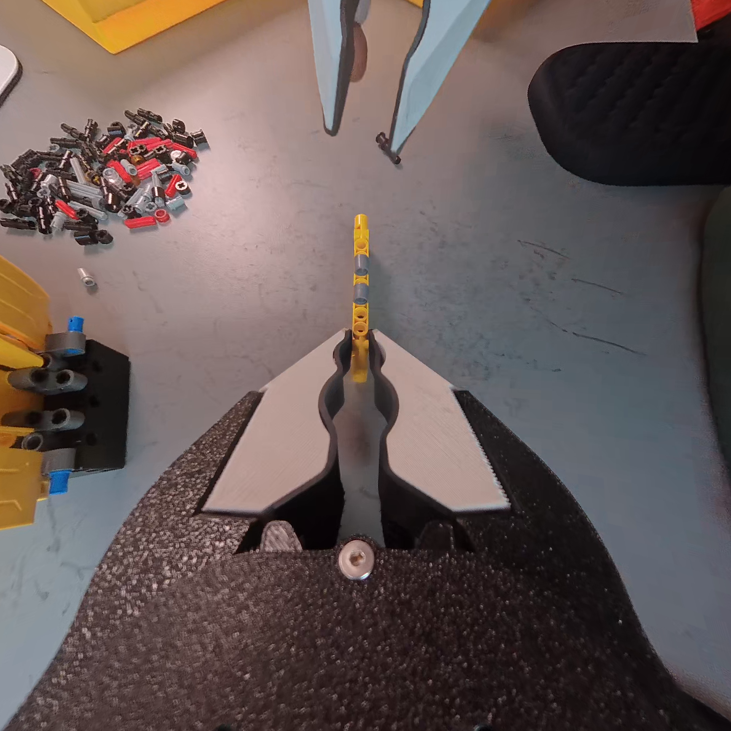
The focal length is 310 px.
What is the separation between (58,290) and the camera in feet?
0.560

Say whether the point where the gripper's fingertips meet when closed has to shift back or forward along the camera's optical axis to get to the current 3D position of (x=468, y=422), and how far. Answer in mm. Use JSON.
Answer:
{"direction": "back", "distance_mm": 67}

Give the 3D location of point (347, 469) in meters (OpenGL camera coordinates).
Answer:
(-0.009, -0.050, -0.149)

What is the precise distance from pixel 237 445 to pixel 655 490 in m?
0.195

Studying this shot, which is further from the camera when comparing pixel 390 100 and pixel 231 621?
pixel 390 100

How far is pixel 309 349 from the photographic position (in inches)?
6.60

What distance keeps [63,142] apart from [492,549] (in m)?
0.316

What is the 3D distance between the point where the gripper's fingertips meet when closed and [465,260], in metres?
0.089

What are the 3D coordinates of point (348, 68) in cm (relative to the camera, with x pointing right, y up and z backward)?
(-0.7, 12.0, -12.4)

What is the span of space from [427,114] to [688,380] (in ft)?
0.804

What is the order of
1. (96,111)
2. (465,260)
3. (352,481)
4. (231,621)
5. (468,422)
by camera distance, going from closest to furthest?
1. (231,621)
2. (468,422)
3. (352,481)
4. (465,260)
5. (96,111)

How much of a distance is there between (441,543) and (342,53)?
0.537 ft

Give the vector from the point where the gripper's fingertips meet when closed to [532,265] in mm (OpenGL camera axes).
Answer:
(104, 48, -38)

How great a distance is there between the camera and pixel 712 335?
0.567 feet

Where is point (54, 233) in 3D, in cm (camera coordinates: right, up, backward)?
(-18.5, 7.8, -18.2)

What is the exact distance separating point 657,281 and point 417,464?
0.721 feet

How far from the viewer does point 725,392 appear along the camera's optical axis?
0.165 meters

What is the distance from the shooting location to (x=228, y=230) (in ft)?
0.621

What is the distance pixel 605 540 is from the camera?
0.469 feet

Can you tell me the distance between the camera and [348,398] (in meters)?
0.160

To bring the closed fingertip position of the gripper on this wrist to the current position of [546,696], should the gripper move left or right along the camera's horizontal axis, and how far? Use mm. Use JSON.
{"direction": "right", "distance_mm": 23}

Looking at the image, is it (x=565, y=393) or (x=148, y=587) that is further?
(x=565, y=393)

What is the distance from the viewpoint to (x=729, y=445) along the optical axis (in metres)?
0.159

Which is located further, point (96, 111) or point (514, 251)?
point (96, 111)

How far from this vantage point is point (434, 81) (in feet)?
0.393

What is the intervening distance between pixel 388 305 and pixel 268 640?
156mm

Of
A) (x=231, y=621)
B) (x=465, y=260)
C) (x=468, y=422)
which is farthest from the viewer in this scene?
(x=465, y=260)
